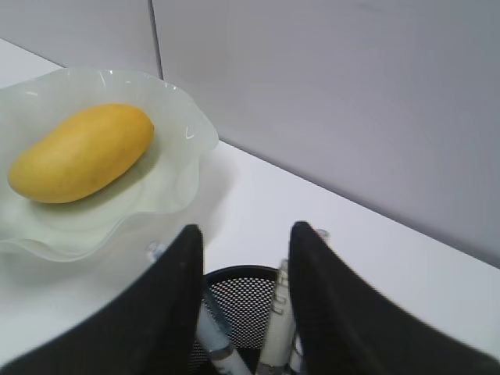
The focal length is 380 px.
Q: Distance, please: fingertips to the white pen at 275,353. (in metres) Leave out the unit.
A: 0.052
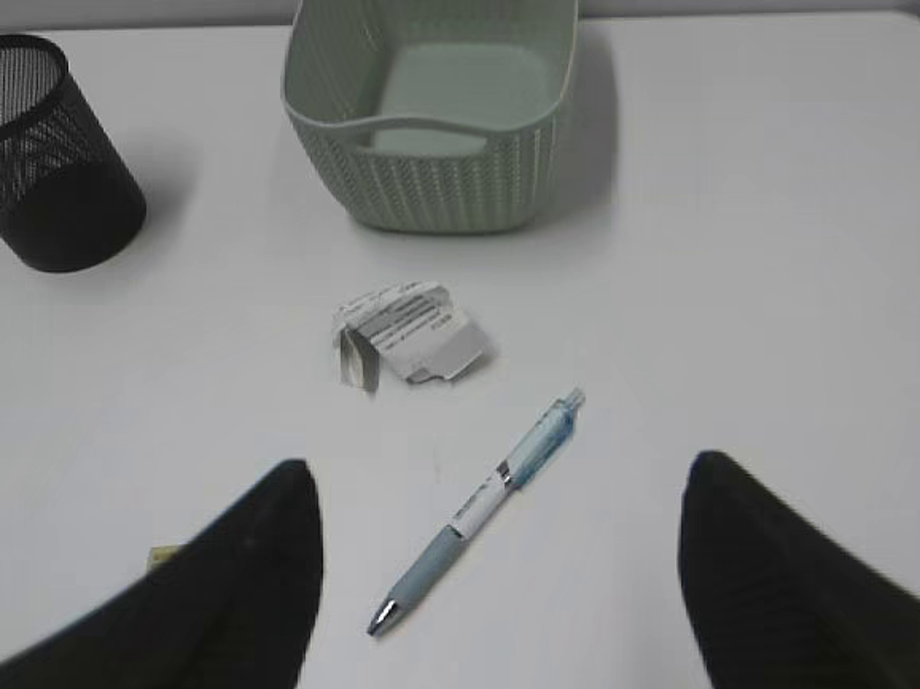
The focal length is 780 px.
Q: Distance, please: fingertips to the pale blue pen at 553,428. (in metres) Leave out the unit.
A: 0.244
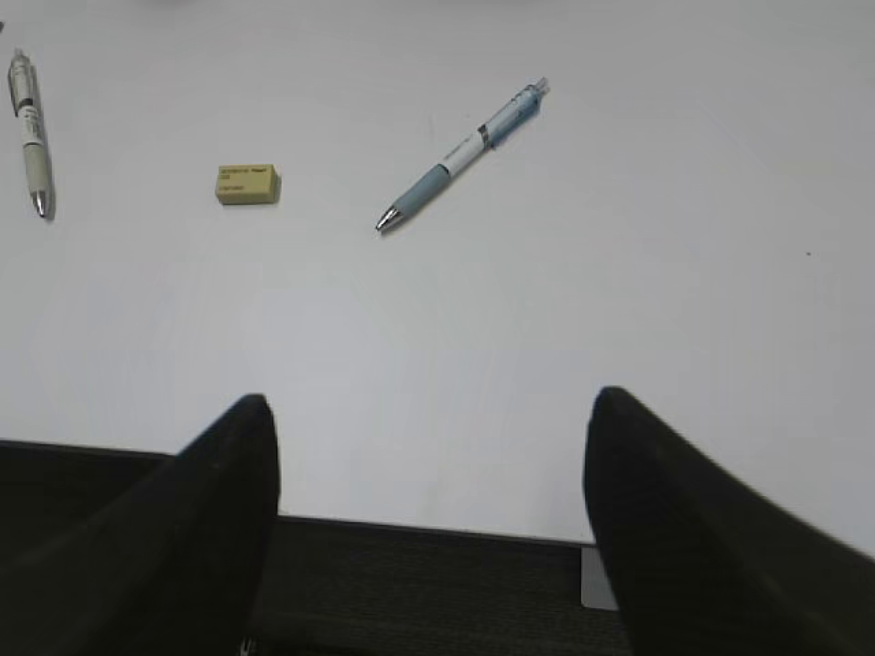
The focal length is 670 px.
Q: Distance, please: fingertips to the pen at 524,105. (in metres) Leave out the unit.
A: 0.322
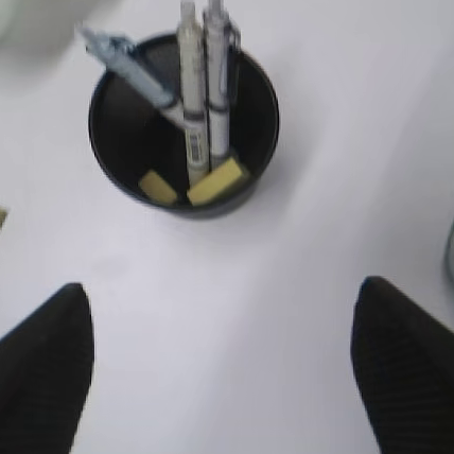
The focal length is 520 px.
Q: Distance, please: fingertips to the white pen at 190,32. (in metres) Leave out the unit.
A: 0.125
